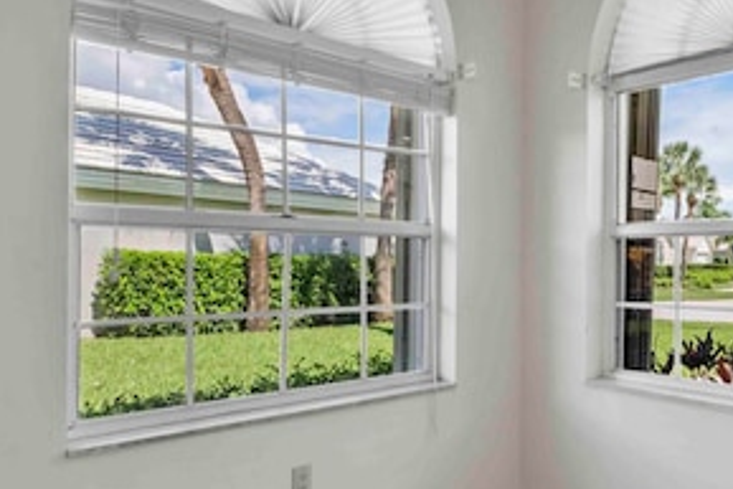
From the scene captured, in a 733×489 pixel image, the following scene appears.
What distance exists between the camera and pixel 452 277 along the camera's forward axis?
9.55ft

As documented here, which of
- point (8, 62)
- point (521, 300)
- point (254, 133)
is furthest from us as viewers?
point (521, 300)

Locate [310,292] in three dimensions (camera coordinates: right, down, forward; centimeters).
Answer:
(-18, 19, 270)

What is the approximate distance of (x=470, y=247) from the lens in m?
2.95

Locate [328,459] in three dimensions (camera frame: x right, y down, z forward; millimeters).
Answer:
(-109, 803, 2602)

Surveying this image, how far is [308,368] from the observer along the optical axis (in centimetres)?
271

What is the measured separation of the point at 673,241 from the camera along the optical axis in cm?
261

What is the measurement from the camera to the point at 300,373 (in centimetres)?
269

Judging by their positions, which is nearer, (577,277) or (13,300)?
(13,300)

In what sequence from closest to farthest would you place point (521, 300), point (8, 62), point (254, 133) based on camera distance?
point (8, 62) < point (254, 133) < point (521, 300)

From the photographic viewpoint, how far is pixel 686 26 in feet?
8.13

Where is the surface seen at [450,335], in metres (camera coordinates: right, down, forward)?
(0.39, 0.40, 2.92)

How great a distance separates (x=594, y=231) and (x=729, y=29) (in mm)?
991

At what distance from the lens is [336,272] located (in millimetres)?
2767

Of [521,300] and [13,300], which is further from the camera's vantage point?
[521,300]

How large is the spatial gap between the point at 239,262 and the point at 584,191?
1420mm

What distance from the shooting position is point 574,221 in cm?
285

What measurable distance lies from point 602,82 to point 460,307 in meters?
1.17

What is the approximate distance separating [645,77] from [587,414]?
4.85 feet

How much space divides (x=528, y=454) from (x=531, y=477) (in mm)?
105

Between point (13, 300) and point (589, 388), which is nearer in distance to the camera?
point (13, 300)

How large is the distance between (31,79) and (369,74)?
1.11m

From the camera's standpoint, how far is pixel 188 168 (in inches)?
97.0
